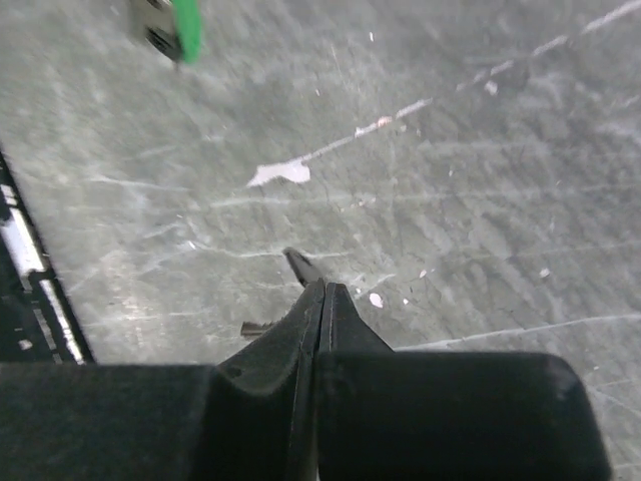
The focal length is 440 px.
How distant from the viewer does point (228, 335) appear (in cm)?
21.7

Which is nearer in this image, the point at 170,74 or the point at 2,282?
the point at 2,282

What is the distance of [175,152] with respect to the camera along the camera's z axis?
232 millimetres

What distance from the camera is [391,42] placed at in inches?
9.86

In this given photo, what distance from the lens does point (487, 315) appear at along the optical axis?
22.5 cm

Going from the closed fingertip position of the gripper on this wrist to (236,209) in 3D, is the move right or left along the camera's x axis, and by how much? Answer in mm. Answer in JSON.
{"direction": "left", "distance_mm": 46}

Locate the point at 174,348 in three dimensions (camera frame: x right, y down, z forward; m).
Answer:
(-0.070, 0.052, 0.215)

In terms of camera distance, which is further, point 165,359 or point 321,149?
point 321,149

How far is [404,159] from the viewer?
238 mm

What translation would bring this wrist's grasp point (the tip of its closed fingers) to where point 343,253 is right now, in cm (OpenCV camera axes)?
(0.9, -1.2, 7.8)

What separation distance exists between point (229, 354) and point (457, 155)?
16.1 centimetres

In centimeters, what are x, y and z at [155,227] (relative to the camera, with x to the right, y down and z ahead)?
(-8.3, -0.6, 22.5)

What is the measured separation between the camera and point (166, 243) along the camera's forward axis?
0.224 m

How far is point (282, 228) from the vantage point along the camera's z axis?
0.228m

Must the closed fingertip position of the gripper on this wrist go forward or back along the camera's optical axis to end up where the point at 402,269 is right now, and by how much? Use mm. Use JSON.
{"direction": "forward", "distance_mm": 78}

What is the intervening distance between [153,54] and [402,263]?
0.177 metres

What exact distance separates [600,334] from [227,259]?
0.665 ft

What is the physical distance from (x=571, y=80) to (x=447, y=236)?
0.420 ft

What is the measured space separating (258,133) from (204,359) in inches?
4.70

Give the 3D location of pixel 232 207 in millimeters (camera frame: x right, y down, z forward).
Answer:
(-45, -17, 228)

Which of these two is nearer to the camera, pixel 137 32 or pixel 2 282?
pixel 2 282

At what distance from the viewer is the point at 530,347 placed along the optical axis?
8.77 inches

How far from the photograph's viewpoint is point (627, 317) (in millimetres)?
228

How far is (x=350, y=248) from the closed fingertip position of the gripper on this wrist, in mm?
80
